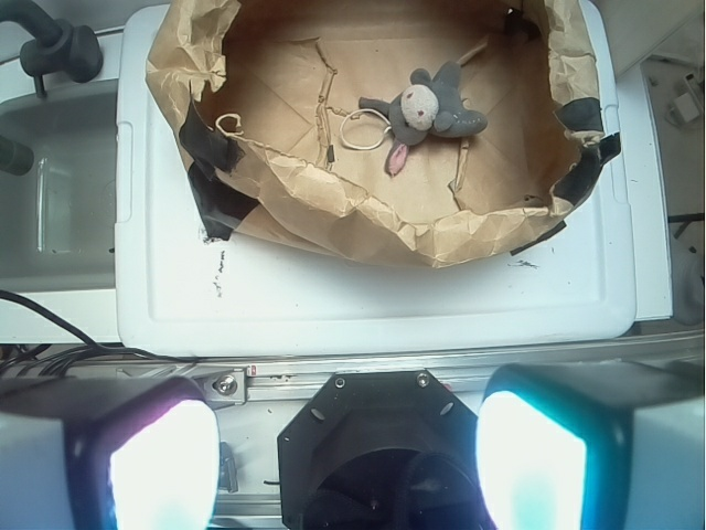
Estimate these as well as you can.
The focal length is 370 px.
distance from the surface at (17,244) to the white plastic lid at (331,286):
290 mm
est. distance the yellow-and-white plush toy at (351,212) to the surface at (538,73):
Yellow-and-white plush toy not visible
